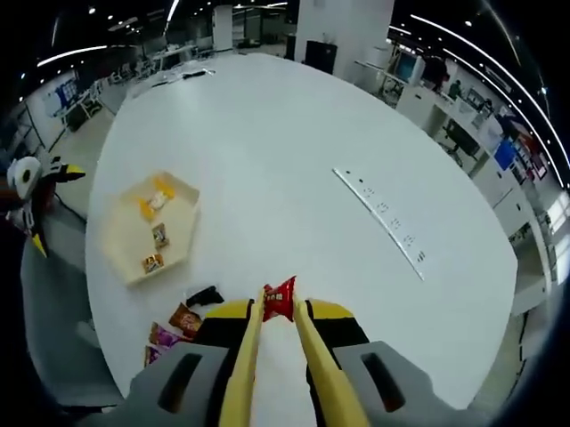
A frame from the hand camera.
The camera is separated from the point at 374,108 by 0.619 m.
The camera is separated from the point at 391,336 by 0.211 m.
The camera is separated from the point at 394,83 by 2.477 m.
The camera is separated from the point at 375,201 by 0.345 m.
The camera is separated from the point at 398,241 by 0.300 m.
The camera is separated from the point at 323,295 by 0.247 m.
